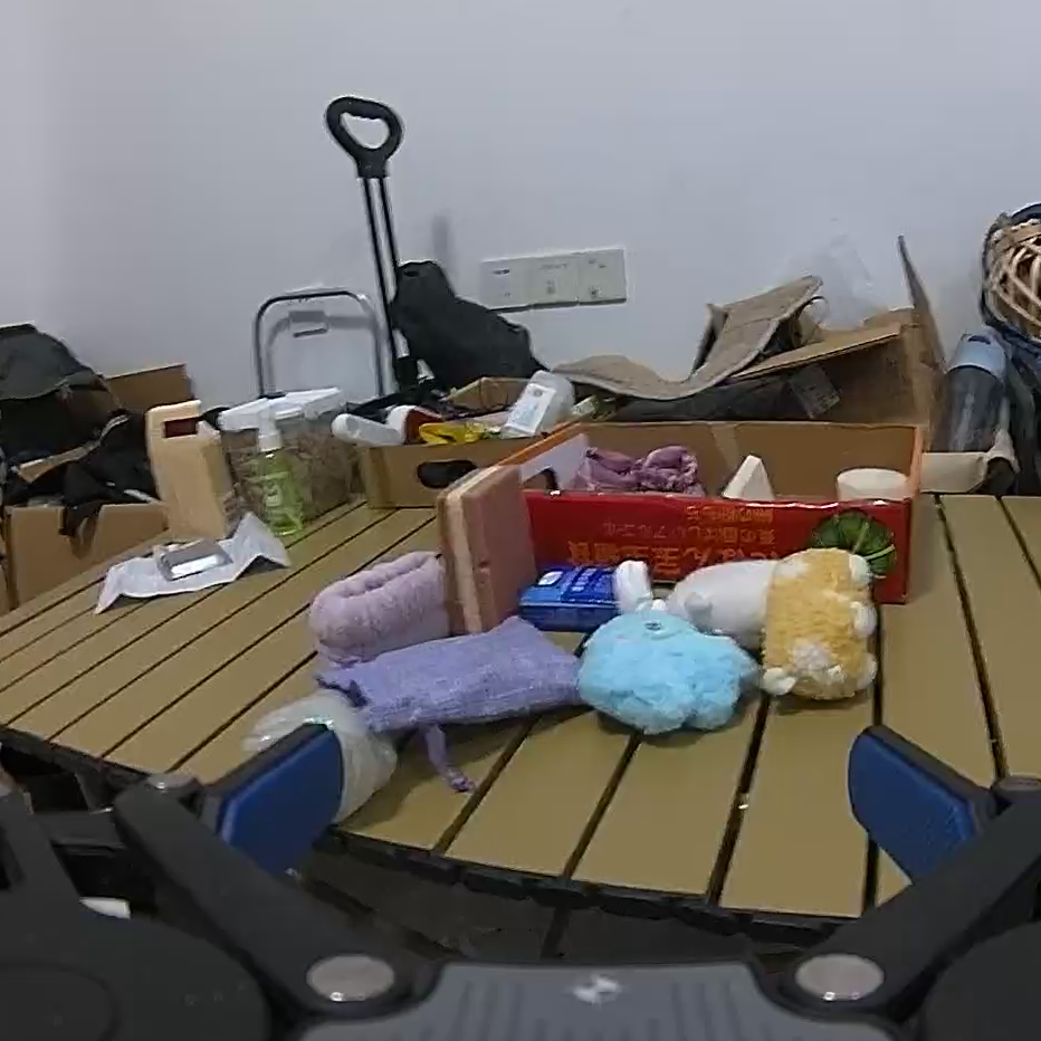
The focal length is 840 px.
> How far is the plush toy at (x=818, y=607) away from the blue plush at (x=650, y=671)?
0.091 meters
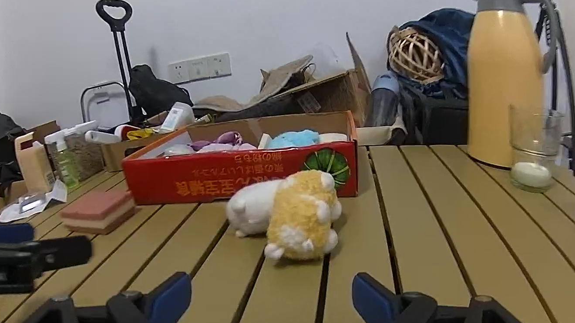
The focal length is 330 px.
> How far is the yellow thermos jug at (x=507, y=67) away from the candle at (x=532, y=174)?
0.160 meters
